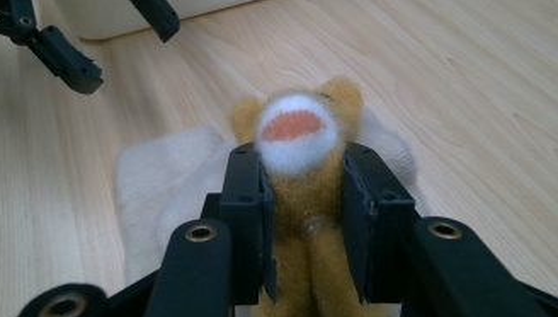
Prompt: Camera distance of point [470, 135]?
Response: 28.6 cm.

Prompt: When you look at this picture and think about how far things are from the camera, which would you say is nearer, point [62, 51] or point [89, 43]?
Response: Point [62, 51].

Prompt: Let me know whether point [39, 249] is farther from the camera than 9.6 cm.
Response: Yes.

